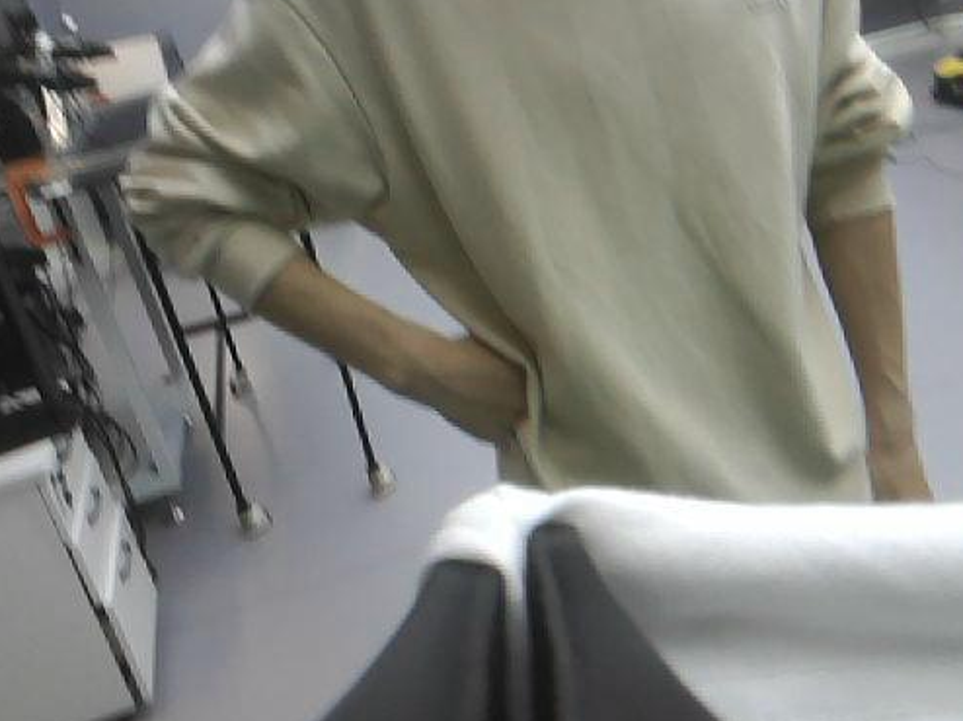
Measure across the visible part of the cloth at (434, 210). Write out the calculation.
Physical size ≈ 62.8 cm
Opposite edges: (133, 210), (885, 210)
Apparent size = 885 - 133 = 752 px
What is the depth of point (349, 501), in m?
2.852
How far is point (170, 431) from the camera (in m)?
3.350
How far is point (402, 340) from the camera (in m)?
0.749
